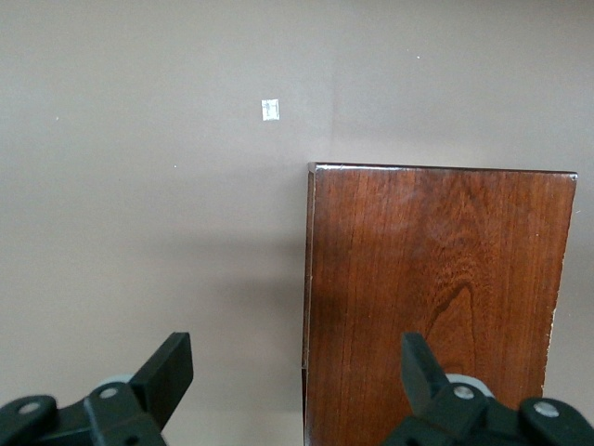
Operator: is there a small white tag here
True or false?
Robot: true
Operator: Find the distance between pixel (x=103, y=117) and the camera.
Robot: 53.3 centimetres
